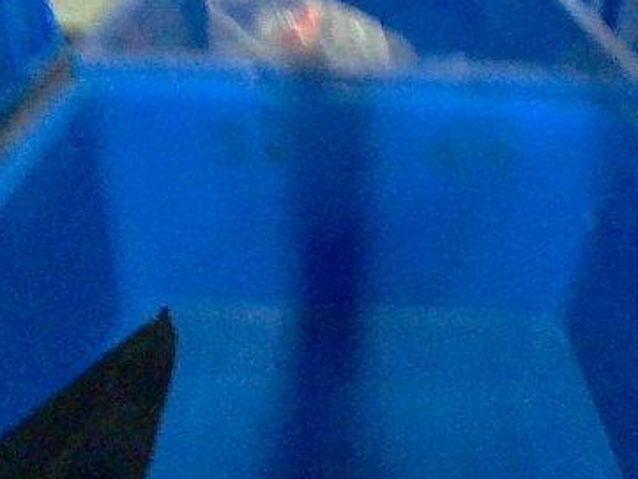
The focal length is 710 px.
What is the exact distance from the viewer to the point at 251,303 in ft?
1.54

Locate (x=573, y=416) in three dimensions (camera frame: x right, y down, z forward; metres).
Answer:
(0.148, 0.103, 0.409)

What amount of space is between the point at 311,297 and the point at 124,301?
0.12 m

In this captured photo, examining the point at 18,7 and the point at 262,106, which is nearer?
the point at 262,106

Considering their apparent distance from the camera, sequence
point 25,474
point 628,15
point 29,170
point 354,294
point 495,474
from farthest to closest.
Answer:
point 628,15 → point 354,294 → point 495,474 → point 29,170 → point 25,474

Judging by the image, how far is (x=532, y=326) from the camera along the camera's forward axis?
0.46m

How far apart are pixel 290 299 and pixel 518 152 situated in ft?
0.57

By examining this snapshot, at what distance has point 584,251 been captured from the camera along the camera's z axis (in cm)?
43.1

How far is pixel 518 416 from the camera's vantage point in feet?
1.35

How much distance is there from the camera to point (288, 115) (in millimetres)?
401

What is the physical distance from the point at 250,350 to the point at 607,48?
0.999 feet

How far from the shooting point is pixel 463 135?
401 mm

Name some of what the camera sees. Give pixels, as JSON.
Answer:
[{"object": "crumpled clear bag", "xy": [299, 23]}]

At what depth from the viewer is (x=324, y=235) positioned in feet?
1.45

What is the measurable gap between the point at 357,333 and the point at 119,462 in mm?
377

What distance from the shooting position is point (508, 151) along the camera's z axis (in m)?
0.41

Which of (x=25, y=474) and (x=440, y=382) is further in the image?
(x=440, y=382)

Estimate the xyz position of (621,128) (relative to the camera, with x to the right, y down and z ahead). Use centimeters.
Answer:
(17.1, -6.3, 38.9)
